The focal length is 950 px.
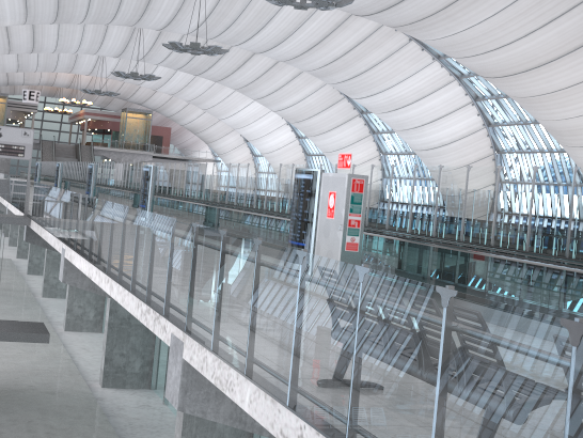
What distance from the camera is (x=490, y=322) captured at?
422 cm

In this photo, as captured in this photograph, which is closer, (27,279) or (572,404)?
(572,404)

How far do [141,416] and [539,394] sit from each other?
23.4m

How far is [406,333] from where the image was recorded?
4939 mm

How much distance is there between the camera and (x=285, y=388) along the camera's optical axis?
6494 millimetres

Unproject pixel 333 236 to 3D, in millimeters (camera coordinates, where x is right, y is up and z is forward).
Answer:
(643, -268, 14726)

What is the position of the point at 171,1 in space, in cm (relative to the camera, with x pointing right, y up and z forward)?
(-764, 1384, 5943)

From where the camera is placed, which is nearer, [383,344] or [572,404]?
[572,404]

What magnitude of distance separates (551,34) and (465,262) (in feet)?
121

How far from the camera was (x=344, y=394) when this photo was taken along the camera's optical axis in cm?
559

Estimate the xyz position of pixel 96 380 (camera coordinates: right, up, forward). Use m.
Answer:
(-6.18, -5.13, 29.91)

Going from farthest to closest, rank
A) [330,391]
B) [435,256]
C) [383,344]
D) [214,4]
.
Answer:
[214,4], [435,256], [330,391], [383,344]

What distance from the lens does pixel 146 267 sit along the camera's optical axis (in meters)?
11.1

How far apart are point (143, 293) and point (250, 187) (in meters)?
17.0

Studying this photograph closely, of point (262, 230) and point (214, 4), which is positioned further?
point (214, 4)

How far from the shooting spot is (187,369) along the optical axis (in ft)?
30.3

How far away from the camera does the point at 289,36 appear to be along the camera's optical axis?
6333 cm

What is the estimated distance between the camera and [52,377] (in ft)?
95.9

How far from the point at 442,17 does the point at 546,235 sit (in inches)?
1402

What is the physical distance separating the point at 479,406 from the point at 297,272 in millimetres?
2382

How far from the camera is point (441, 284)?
14.1m

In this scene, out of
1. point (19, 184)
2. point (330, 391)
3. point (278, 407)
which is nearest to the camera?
point (330, 391)

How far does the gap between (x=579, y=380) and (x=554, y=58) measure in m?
47.6
